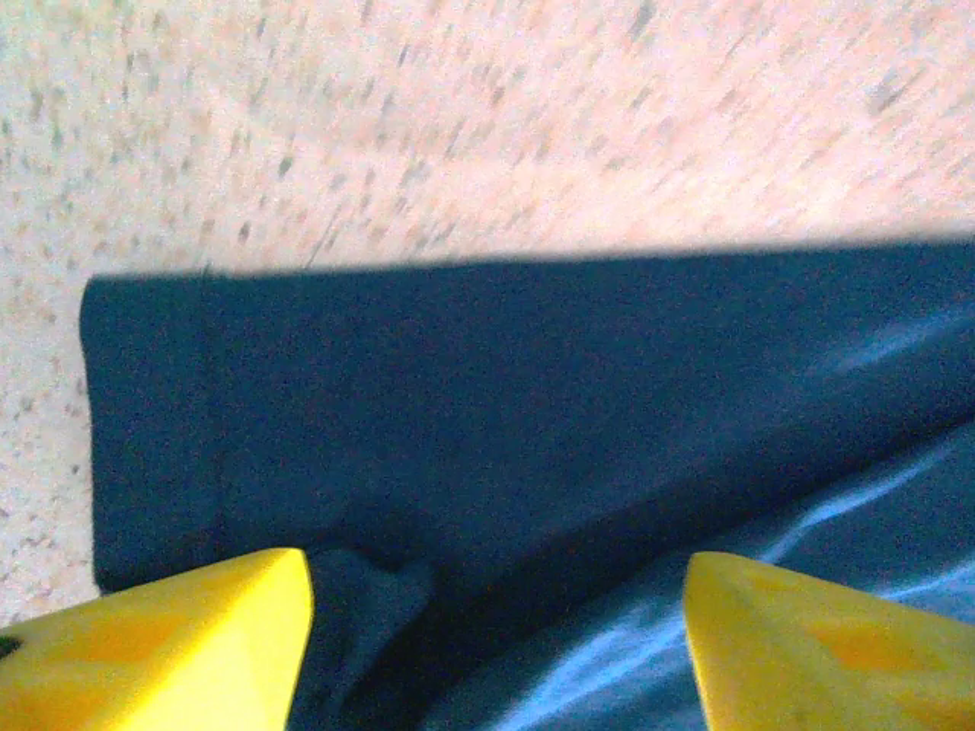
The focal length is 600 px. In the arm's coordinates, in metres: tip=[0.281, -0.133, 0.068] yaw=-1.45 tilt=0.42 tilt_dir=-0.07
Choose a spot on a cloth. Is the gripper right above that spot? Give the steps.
Cloth: at (485, 442)
Spot straight below the gripper: (479, 494)
Error right in the picture ≈ 0.002 m
Error up in the picture ≈ 0.013 m
Picture right, in the arm's axes = (cos(yaw), sin(yaw)) = (cos(-1.45), sin(-1.45)) = (0.121, -0.993)
Picture up, in the arm's axes = (-sin(yaw), cos(yaw)) = (0.993, 0.121)
Move = error right × picture right + error up × picture up = 0.002 × (0.121, -0.993) + 0.013 × (0.993, 0.121) = (0.013, 0.000) m
Goal = tip + move = (0.281, -0.133) + (0.013, 0.000) = (0.294, -0.133) m
Length of the move = √(0.013² + 0.000²) = 0.013 m
Lined up (within 0.02 m)? 0.013 < 0.02, so yes
